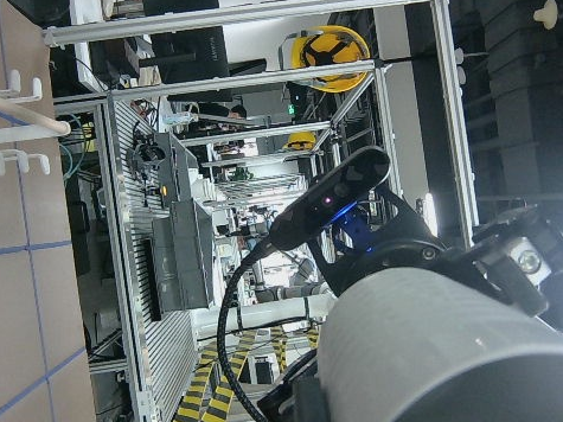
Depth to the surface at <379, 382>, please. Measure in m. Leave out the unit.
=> 0.119
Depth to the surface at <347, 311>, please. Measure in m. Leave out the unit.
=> 0.172
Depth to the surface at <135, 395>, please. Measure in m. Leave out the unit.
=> 1.805
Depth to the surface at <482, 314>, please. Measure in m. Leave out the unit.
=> 0.131
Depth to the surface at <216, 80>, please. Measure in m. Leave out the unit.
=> 1.856
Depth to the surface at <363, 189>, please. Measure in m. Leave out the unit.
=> 0.320
